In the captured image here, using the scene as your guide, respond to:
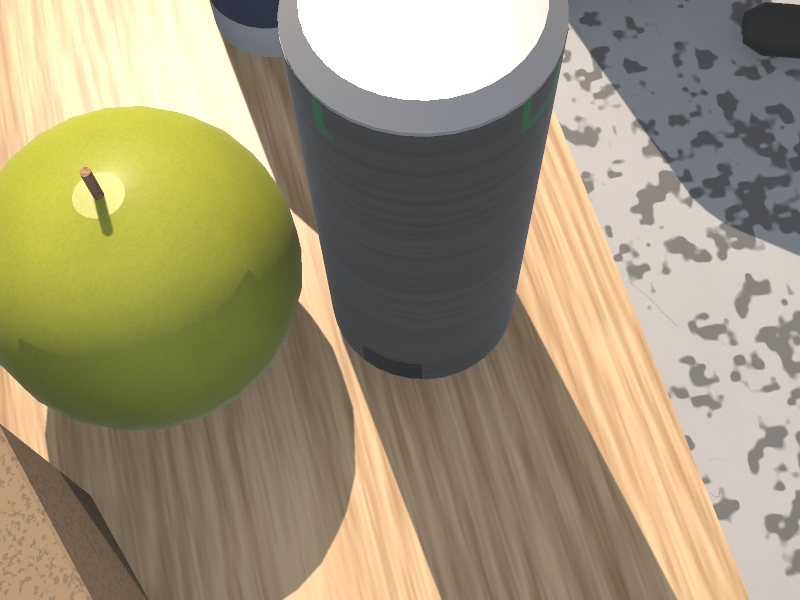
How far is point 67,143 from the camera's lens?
24.4 centimetres

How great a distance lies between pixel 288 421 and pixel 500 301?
0.072m

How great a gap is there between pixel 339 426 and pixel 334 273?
0.056 m

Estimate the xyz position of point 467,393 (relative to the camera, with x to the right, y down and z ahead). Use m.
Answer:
(0.019, 0.027, 0.295)

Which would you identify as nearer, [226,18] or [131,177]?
[131,177]

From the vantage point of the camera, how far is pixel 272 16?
0.325 metres

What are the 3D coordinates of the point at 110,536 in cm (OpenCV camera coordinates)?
(-7.7, 6.3, 27.4)

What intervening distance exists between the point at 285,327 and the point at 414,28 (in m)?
0.104

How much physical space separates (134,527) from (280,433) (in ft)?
0.153

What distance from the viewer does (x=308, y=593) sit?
273 millimetres

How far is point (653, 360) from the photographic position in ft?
0.976

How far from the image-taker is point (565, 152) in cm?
32.6

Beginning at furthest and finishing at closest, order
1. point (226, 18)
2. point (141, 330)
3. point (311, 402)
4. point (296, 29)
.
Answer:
1. point (226, 18)
2. point (311, 402)
3. point (141, 330)
4. point (296, 29)

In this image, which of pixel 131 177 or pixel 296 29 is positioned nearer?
pixel 296 29

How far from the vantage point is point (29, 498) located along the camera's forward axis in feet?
0.703

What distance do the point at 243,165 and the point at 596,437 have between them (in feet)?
0.402

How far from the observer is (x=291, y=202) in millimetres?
321

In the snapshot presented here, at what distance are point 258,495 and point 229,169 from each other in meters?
0.092

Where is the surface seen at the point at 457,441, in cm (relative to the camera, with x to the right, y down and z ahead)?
(1.6, 4.0, 28.9)

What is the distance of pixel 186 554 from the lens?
278 millimetres

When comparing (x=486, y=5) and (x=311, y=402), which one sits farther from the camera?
(x=311, y=402)

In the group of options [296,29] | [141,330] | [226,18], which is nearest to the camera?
[296,29]

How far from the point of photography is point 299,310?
0.306 metres
